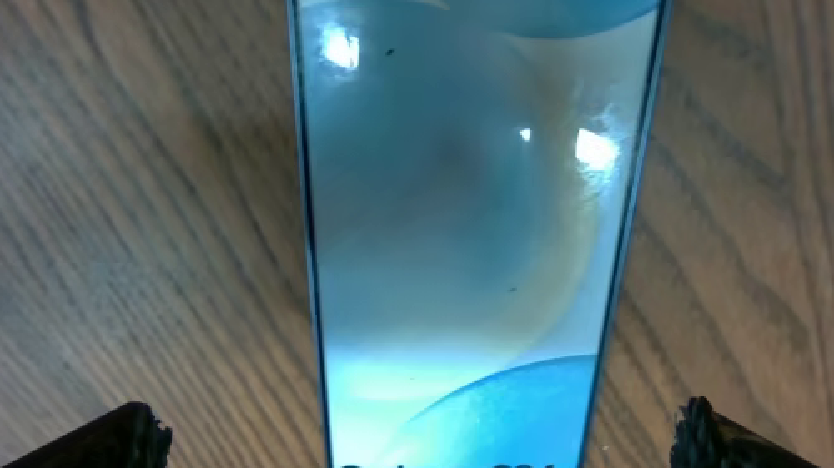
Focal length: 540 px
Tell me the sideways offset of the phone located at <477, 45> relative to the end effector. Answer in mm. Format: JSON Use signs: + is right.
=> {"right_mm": 12}
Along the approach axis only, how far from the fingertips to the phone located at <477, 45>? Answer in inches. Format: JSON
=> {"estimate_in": 1.8}
